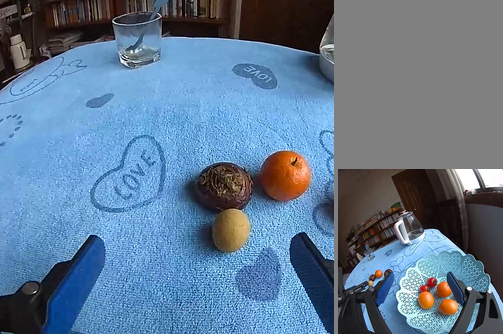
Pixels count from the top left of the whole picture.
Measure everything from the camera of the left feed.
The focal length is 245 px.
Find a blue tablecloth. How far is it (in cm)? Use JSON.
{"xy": [159, 128], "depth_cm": 23.5}
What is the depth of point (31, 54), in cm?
157.4
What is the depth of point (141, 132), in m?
0.230
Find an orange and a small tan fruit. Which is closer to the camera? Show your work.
Orange: at (285, 175), depth ≈ 16.6 cm
Small tan fruit: at (230, 230), depth ≈ 14.4 cm
Depths: 14.4 < 16.6
Closer: small tan fruit
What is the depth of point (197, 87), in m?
0.293
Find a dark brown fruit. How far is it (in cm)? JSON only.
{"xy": [224, 186], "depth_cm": 16.7}
